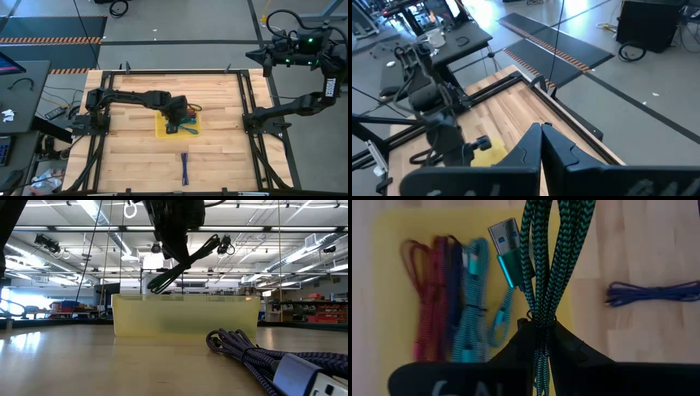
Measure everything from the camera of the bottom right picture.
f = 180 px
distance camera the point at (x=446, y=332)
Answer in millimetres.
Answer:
That's 207 millimetres.
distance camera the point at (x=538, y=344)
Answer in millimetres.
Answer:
That's 98 millimetres.
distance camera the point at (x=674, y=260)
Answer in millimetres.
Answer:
That's 307 millimetres.
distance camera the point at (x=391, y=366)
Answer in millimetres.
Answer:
That's 215 millimetres.
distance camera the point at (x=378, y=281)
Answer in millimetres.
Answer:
That's 219 millimetres.
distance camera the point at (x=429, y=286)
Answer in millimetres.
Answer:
That's 211 millimetres.
